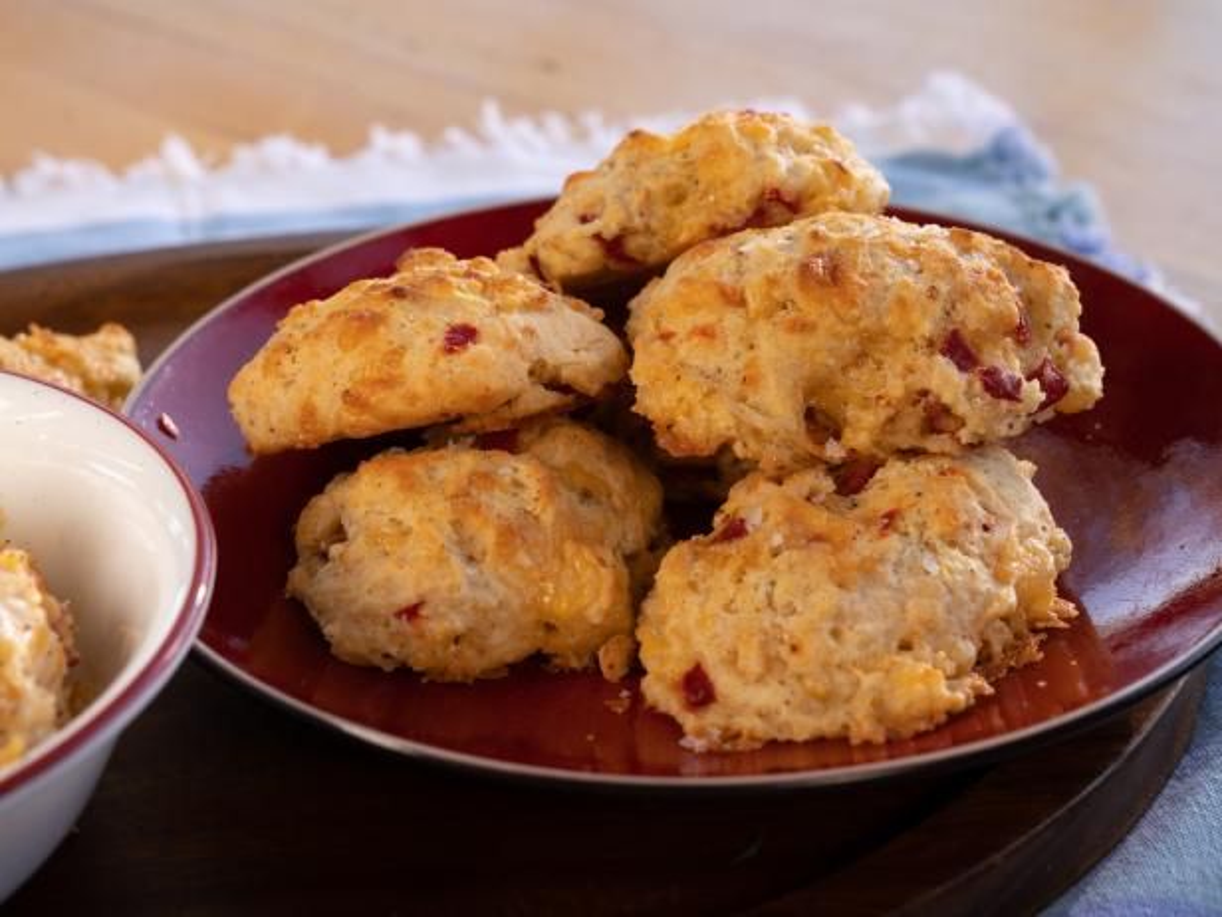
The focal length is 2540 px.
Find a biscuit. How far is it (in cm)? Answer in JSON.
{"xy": [855, 344], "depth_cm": 42.0}
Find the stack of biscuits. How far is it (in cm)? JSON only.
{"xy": [731, 386], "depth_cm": 42.2}
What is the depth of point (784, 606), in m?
0.41
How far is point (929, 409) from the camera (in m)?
0.42
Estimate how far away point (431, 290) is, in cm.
43.4
